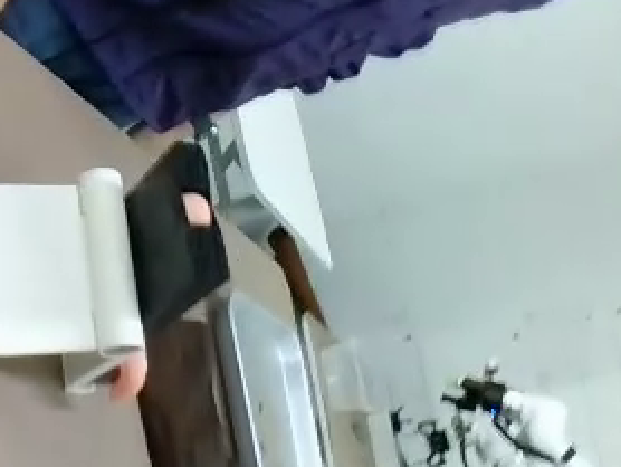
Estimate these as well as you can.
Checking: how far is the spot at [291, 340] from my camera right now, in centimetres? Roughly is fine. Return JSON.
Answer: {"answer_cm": 112}
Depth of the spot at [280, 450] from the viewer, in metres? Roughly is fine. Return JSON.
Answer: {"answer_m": 0.99}
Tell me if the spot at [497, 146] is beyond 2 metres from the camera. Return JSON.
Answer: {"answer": true}
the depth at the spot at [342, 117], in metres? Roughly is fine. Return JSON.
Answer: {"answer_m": 3.56}
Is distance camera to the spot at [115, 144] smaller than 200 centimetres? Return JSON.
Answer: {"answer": true}
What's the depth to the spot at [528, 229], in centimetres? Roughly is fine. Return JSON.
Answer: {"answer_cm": 410}
